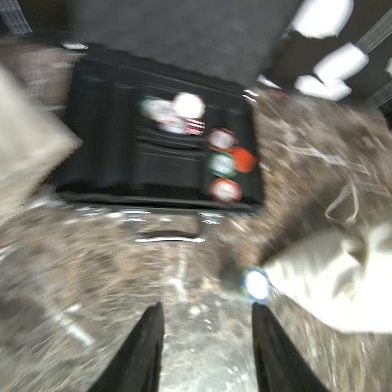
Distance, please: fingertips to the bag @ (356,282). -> Estimated at 26.9cm.
